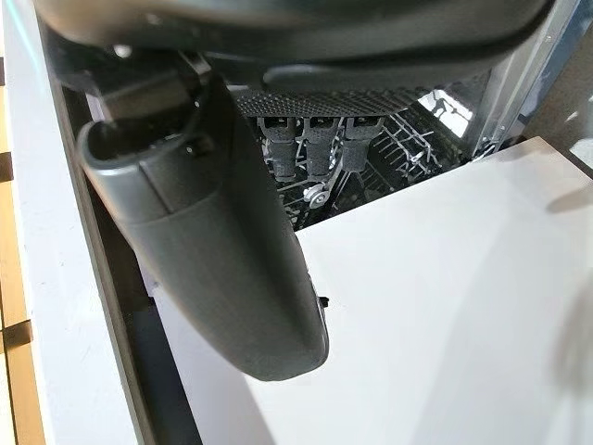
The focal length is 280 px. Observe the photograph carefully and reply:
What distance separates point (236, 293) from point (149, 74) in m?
0.045

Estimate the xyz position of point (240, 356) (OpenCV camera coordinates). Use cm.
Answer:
(-1.5, 3.4, 7.6)

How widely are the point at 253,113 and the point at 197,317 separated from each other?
0.066 metres

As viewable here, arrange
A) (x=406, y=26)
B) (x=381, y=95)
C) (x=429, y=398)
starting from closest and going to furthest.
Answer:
1. (x=406, y=26)
2. (x=381, y=95)
3. (x=429, y=398)

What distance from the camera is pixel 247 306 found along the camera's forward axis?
0.065 meters

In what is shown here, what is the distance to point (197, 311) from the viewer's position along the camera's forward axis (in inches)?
2.58

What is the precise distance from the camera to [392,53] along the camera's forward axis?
5.0cm

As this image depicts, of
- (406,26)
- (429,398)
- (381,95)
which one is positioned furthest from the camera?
(429,398)

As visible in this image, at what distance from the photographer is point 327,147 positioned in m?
0.163

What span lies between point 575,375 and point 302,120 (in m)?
0.391

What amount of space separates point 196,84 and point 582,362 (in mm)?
454

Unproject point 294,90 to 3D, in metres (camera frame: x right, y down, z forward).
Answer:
(0.000, -0.031, 0.061)

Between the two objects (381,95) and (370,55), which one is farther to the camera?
(381,95)

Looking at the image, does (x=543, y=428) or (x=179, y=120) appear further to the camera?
(x=543, y=428)

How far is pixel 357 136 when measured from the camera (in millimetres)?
147

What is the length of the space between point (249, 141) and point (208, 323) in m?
0.044

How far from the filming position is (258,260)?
0.062m

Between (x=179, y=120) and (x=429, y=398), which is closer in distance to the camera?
(x=179, y=120)

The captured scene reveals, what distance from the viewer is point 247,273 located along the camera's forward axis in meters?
0.061

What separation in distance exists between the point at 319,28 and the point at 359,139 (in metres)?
0.110

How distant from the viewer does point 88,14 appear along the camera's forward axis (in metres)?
0.040

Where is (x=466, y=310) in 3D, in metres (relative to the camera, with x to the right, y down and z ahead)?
(0.192, 0.090, 0.313)

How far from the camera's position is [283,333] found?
7.4cm
